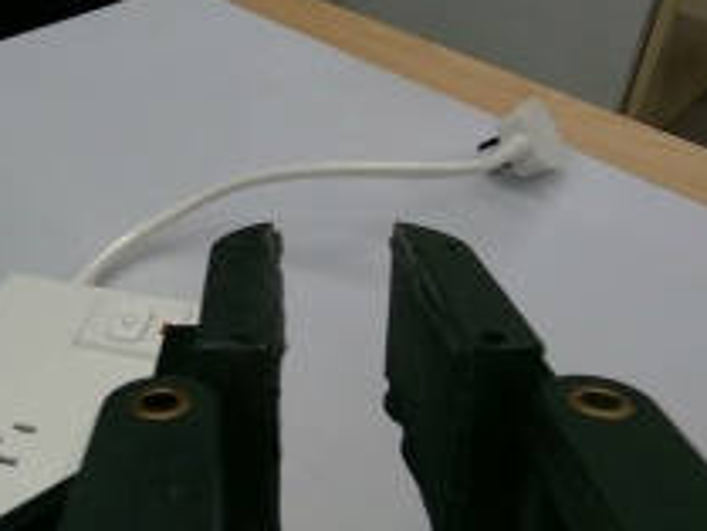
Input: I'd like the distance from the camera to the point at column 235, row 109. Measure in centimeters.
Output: About 44.1 cm
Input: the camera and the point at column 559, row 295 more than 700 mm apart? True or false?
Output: False
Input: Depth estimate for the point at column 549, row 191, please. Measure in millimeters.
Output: About 397 mm
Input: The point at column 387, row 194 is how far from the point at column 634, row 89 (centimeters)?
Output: About 121.6 cm
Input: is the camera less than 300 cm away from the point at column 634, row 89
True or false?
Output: True
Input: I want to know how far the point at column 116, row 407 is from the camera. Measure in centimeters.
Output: About 6.9 cm
